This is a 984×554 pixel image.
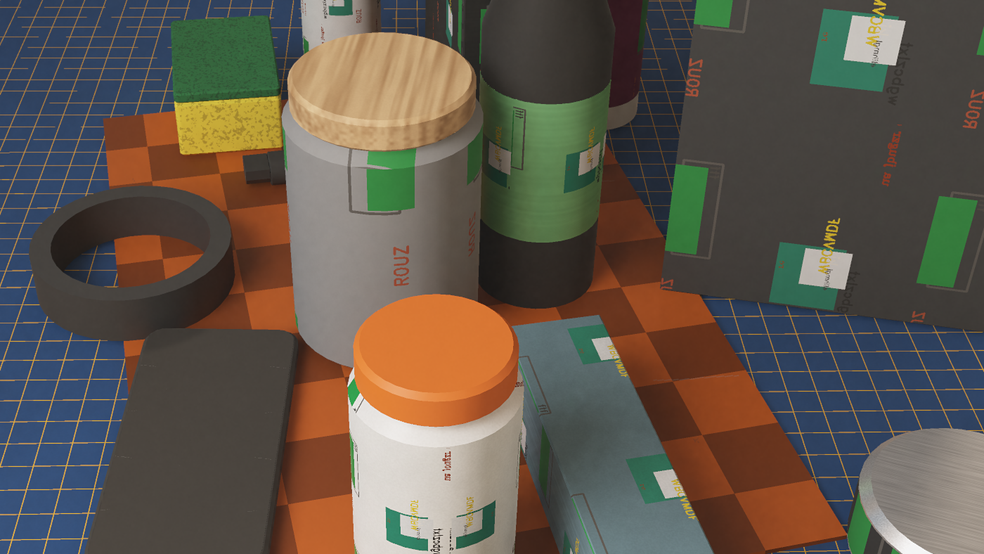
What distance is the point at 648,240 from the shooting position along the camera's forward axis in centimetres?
74.5

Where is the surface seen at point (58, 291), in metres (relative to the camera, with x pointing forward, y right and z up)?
(0.658, -0.201, -0.007)

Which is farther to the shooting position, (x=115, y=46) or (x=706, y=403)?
(x=115, y=46)

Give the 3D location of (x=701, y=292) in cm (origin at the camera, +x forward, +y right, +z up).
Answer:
(70.7, 10.4, -0.8)

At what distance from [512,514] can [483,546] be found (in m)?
0.018

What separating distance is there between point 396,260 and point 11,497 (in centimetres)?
18.7

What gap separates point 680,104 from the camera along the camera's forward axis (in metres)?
0.865

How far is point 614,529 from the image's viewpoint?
0.526 metres

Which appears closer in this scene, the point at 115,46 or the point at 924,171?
the point at 924,171

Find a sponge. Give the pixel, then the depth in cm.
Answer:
(225,85), 78.1 cm

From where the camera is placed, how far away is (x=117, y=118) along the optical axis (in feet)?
2.714

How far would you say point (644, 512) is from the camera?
533 millimetres

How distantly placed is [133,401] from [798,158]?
318mm

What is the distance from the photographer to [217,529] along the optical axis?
1.848 ft

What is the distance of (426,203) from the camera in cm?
59.7

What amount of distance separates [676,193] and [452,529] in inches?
9.62

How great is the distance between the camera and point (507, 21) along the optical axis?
0.616m
